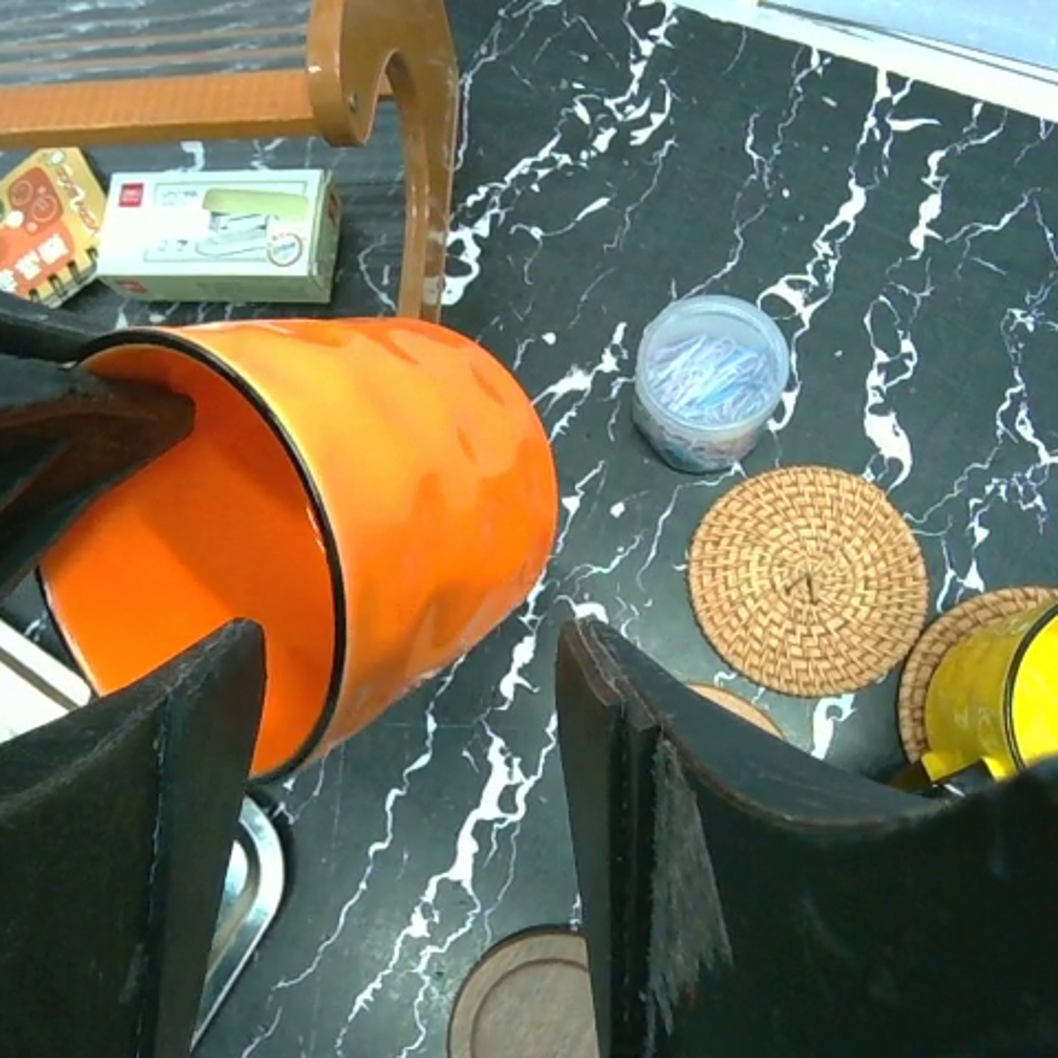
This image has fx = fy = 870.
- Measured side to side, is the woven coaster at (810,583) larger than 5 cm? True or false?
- True.
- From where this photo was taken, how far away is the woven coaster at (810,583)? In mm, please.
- Roughly 366 mm.
